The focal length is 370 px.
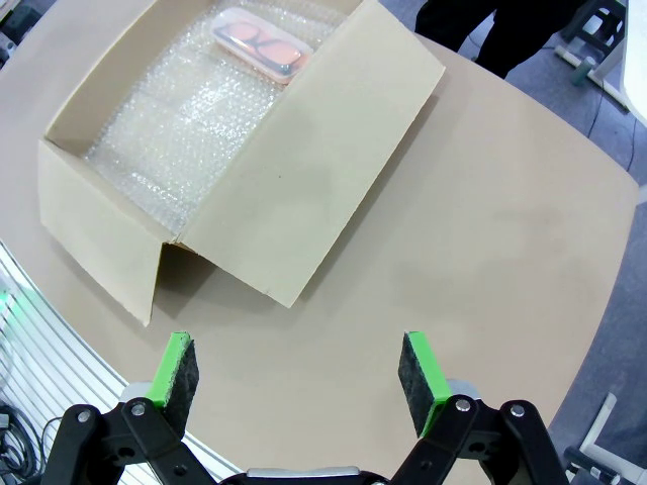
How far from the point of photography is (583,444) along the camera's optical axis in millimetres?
1051

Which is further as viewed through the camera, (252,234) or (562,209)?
(562,209)

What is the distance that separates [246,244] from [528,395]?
359 mm

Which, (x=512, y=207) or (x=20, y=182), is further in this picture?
(x=20, y=182)

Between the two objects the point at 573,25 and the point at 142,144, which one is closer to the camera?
the point at 142,144

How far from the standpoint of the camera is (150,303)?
1.132 ft

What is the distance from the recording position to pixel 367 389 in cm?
37.4

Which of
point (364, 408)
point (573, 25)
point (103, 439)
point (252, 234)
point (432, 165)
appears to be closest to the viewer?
point (103, 439)

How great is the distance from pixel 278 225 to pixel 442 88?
28.3 cm

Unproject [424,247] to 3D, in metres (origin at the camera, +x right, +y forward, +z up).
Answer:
(0.110, 0.395, 0.003)

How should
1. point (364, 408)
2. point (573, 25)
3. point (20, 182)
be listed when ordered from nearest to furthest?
point (364, 408), point (20, 182), point (573, 25)

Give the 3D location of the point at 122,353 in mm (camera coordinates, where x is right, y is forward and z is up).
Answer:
(-252, 397, -130)

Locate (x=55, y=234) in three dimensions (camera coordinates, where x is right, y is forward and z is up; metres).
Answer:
(-0.349, 0.384, 0.019)

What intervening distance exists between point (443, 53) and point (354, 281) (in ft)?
1.10

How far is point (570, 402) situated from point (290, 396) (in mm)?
1351

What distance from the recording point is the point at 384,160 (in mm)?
375

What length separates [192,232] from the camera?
1.027ft

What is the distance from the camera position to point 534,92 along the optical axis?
136.0cm

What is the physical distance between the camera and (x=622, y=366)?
44.73 inches

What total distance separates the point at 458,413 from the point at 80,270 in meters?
0.49

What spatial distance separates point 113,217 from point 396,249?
0.30 meters

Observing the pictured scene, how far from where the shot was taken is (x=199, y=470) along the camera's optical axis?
0.217ft

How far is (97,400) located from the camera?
52.8cm
